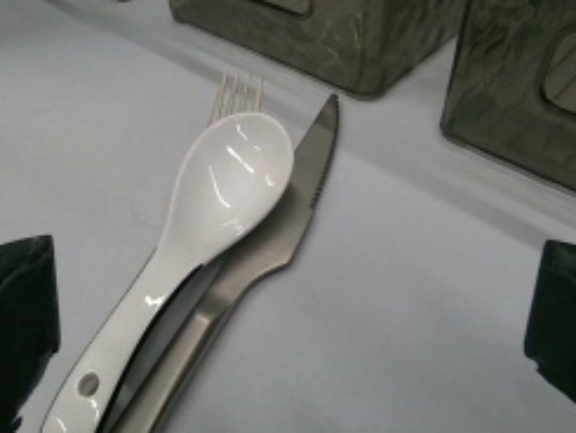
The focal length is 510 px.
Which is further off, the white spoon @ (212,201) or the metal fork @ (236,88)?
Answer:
It's the metal fork.
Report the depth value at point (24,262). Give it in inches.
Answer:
Roughly 2.8 inches from the viewpoint.
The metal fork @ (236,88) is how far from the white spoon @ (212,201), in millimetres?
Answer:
About 89 millimetres.
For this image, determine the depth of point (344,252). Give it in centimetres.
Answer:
The camera is 18.2 centimetres from point (344,252).
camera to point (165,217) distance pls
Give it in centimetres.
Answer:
It's 19.6 centimetres away.
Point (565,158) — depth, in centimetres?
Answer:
19.0 centimetres or so.
